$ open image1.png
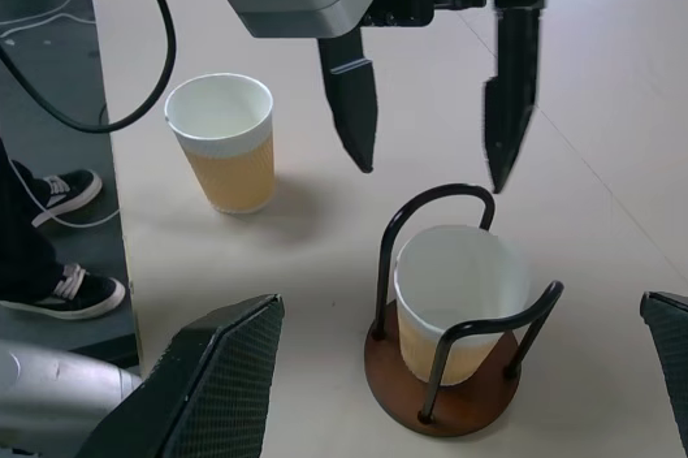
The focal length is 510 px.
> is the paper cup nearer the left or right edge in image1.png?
left
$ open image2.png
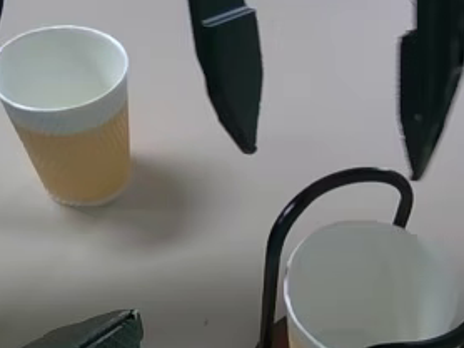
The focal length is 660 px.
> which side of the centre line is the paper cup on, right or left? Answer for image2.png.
left
